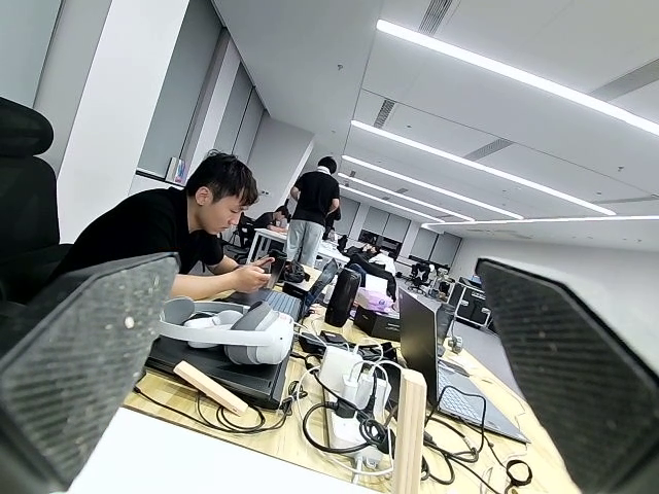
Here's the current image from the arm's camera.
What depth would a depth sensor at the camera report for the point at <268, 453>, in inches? ~17.6 in
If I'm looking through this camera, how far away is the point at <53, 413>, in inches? ~2.0 in
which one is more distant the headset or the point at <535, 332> the headset
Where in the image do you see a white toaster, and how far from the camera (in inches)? no white toaster visible
